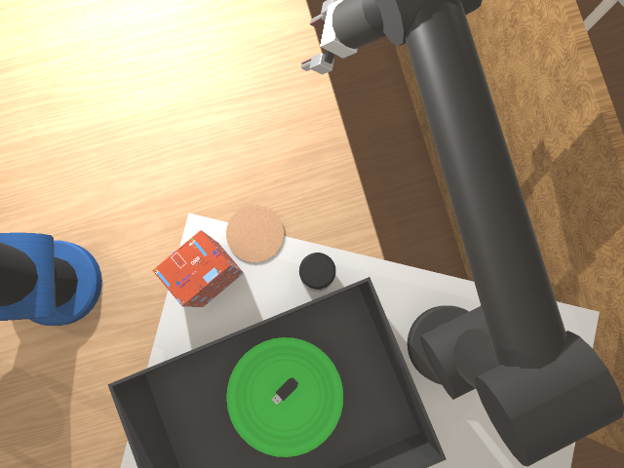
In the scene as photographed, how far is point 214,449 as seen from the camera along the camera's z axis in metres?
0.983

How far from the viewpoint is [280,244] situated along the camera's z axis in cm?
102.2

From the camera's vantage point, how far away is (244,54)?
1.068 m

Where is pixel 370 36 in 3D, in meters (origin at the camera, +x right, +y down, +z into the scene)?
(0.076, -0.254, 0.802)

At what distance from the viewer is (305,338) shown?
1.005m

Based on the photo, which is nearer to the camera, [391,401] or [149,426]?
[149,426]

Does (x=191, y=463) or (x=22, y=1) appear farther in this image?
(x=22, y=1)

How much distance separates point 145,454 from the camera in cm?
85.4

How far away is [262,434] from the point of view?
38.38 inches

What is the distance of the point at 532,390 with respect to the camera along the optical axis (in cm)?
57.6

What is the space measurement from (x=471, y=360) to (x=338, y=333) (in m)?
0.308

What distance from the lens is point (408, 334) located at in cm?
100.9

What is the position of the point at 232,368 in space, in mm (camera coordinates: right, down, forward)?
(-127, 215, 999)

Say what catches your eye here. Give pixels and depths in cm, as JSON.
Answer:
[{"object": "coaster", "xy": [254, 233], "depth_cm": 102.4}, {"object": "plug", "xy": [285, 390], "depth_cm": 98.3}]

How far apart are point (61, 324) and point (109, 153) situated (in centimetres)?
29.0

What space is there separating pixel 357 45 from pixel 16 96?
0.607m

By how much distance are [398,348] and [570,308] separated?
354mm

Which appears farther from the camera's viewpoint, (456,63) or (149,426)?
(149,426)
